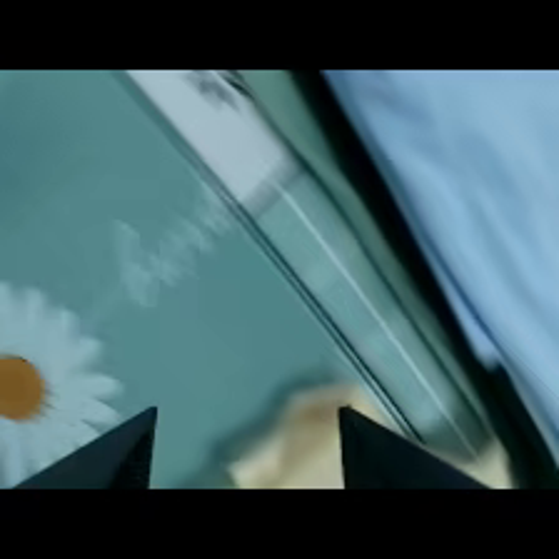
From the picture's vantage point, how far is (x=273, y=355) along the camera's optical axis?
38.1cm

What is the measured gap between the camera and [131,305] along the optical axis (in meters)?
0.368

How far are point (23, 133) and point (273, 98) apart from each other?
0.512ft

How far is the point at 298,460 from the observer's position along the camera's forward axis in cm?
38.7

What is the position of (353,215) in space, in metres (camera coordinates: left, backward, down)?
(-0.073, -0.378, -0.063)

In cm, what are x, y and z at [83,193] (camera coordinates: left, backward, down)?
(9.9, -35.8, -7.4)

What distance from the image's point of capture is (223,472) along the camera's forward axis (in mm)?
382

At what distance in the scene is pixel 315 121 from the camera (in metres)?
0.368

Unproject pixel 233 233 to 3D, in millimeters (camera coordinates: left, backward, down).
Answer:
(6, -372, -51)

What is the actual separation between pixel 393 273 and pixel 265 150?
0.118 metres

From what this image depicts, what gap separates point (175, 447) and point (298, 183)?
7.54 inches

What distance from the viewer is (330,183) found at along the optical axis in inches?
14.73

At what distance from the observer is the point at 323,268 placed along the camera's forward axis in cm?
38.1

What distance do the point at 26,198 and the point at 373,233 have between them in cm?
22.3

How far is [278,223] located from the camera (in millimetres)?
374

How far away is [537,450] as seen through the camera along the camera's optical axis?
41.0cm

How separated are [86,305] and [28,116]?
121 millimetres

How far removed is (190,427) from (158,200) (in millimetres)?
150
